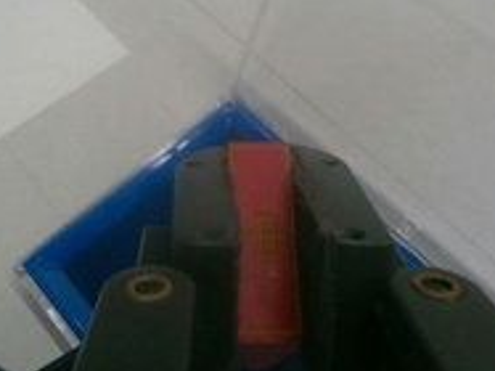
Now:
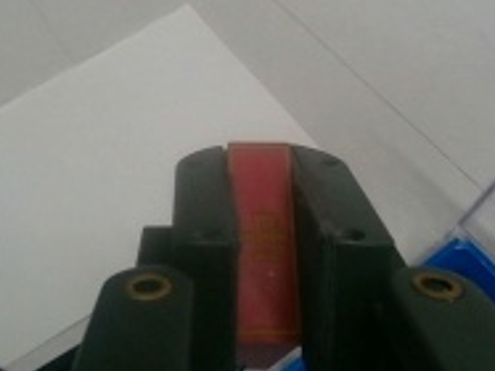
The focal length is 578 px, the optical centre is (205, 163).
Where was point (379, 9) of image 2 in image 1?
out of view
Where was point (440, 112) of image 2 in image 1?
[235, 0]
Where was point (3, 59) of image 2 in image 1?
out of view
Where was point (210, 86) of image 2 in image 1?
out of view
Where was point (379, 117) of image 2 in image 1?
[177, 9]
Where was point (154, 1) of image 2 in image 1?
out of view
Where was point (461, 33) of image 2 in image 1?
out of view
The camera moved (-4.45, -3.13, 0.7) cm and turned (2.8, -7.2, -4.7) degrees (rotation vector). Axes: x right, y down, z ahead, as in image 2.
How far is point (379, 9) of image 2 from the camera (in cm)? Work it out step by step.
Same point in image 1: out of view, so can't triangulate
Estimated depth ≈ 25.1 cm
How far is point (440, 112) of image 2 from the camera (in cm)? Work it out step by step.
Same point in image 1: (235, 0)
Lens distortion: small
Corrected for the turn = (235, 0) rotated by (-2.8, 7.2, 4.7) degrees = (320, 34)
Parallax in x = 320 - 440 = -120 px
Pixels from centre = 320 - 205 = 115 px
Depth = (focal length · move right - pixels from centre · move ahead) / parallax = (578 · (-4.45) - 115 · 0.7) / (-120) = (-2572.1 - 80.5) / (-120) = -2652.6 / (-120) = 22.1 cm
